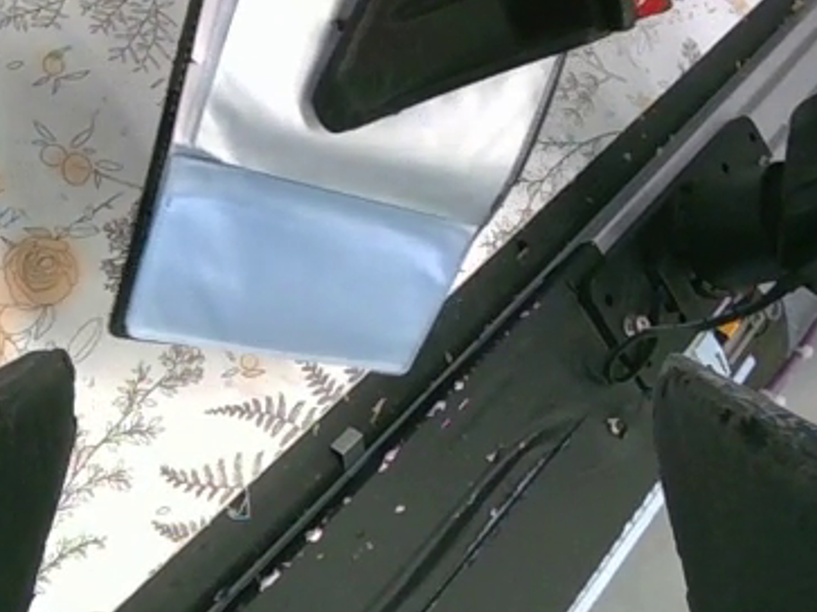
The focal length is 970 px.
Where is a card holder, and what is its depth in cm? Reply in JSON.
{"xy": [300, 275], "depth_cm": 29.0}
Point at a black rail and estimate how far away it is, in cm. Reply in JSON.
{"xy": [494, 446], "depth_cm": 45.6}
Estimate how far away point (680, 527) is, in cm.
13.4
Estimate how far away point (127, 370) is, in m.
0.367
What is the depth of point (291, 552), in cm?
38.9
